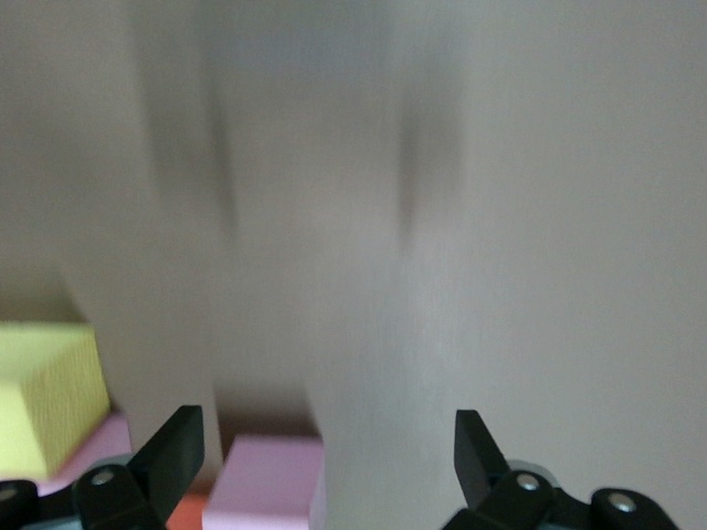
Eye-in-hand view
How far away from the viewer does the spot at pixel column 637, row 487 sit, in m? No need to be exact. Around 0.29 m.
Are the camera and the spot at pixel column 316, row 351 separated by more than 0.1 m? Write 1 for yes and 0 for no. 1
i need the depth for the spot at pixel column 101, row 218
In m, please. No need to be exact. Around 0.24 m.
The spot at pixel column 101, row 218 to the spot at pixel column 401, row 129, how far, in m? No need to be exact. Around 0.17 m.
Depth estimate for the spot at pixel column 401, row 129, please. In m, please. No need to be exact. Around 0.22 m.
